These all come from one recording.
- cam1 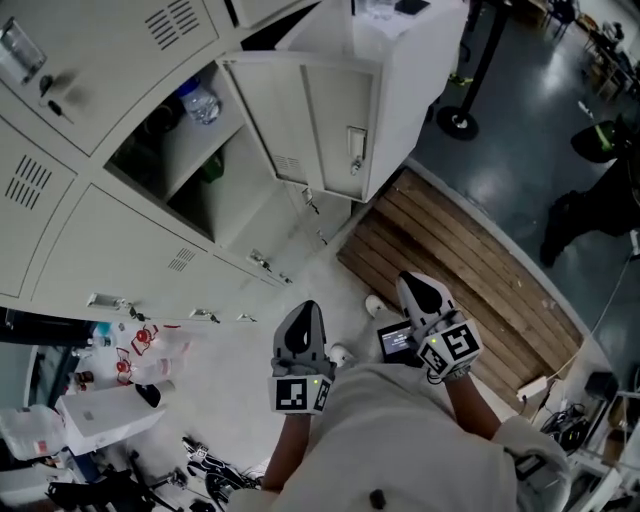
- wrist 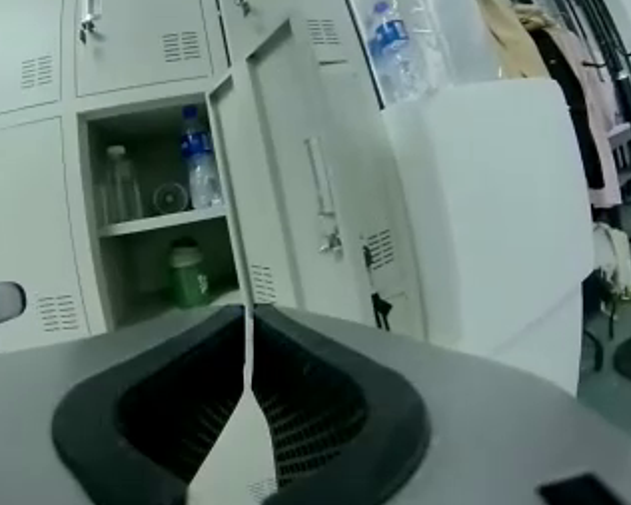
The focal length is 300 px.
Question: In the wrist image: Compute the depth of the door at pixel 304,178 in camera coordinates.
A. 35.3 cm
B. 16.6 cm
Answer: A

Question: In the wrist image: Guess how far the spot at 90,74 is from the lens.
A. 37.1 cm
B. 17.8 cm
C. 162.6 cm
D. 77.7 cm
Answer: A

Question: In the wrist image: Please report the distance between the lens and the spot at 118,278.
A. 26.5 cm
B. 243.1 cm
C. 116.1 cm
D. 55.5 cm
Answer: D

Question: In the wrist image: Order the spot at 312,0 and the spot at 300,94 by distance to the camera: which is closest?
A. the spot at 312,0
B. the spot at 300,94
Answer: B

